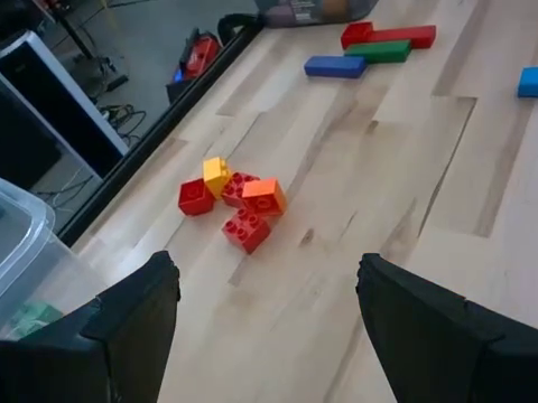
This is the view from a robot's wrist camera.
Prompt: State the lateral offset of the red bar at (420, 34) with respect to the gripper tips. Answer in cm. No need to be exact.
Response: 20 cm right.

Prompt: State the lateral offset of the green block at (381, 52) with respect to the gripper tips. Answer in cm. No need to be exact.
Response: 16 cm right.

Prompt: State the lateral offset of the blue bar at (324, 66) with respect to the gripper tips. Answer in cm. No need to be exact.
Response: 10 cm right.

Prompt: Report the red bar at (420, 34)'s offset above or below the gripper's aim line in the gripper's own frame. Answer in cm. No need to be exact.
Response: 10 cm up.

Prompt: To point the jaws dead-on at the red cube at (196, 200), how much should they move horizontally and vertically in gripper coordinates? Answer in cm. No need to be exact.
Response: 5 cm left and 7 cm down.

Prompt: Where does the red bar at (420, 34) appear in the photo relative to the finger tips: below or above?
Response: Above.

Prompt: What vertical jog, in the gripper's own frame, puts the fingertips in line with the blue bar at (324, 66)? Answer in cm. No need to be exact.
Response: 6 cm up.

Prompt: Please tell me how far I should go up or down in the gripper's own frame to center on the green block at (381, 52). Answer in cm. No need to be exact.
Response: 8 cm up.

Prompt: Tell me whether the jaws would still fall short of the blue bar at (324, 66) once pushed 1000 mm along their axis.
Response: No.

